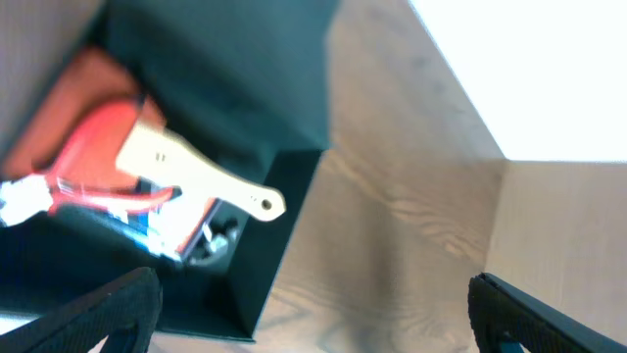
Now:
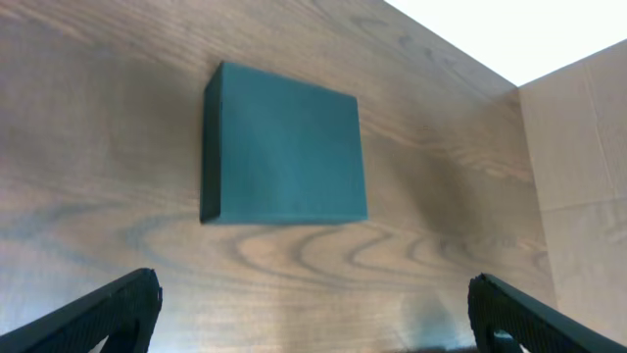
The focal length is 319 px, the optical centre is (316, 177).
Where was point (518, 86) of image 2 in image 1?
[507, 159]
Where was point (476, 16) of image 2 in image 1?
[507, 69]
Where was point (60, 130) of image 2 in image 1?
out of view
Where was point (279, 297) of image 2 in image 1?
out of view
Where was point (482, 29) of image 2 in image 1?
[505, 87]
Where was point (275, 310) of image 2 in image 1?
out of view
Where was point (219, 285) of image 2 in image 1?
out of view
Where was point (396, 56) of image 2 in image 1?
[401, 78]
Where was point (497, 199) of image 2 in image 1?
[444, 281]
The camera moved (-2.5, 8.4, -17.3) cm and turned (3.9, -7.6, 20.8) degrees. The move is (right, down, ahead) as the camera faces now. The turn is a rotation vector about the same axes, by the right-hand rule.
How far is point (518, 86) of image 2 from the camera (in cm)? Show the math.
Match in image 1: (507, 159)
Lens distortion: small
Without the rotation = (507, 159) rotated by (-3.9, 7.6, -20.8) degrees = (549, 99)
Disparity in x = 549 - 518 = 31 px
Pixels from centre = 549 - 316 = 233 px
Depth = (focal length * move right - pixels from centre * move ahead) / disparity = (319 * (-2.5) - 233 * (-17.3)) / 31 = (-797.5 - (-4030.9)) / 31 = 3233.4 / 31 = 104.3 cm
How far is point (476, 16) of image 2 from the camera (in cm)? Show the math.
Match in image 1: (507, 69)
Lens distortion: small
Without the rotation = (507, 69) rotated by (-3.9, 7.6, -20.8) degrees = (510, 13)
Disparity in x = 510 - 476 = 34 px
Pixels from centre = 510 - 316 = 194 px
Depth = (focal length * move right - pixels from centre * move ahead) / disparity = (319 * (-2.5) - 194 * (-17.3)) / 34 = (-797.5 - (-3356.2)) / 34 = 2558.7 / 34 = 75.3 cm
